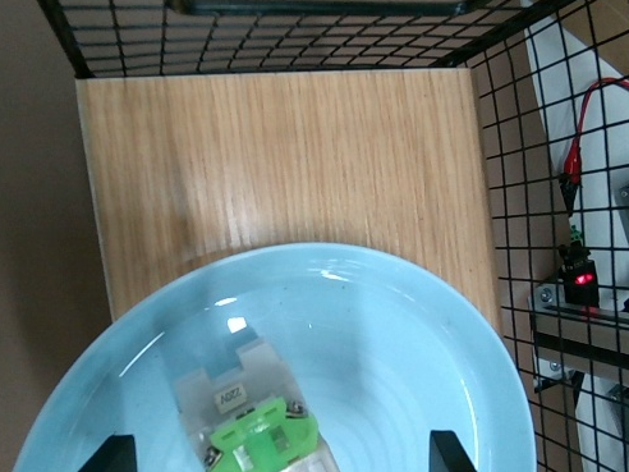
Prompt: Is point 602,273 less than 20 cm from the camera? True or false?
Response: false

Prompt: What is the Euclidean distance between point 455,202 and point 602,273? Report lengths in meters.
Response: 0.319 m

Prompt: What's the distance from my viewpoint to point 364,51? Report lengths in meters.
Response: 0.192 m

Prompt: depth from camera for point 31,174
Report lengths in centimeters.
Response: 29.9 cm

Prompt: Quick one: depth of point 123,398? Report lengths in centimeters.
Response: 15.5 cm

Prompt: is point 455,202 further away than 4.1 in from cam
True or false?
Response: true

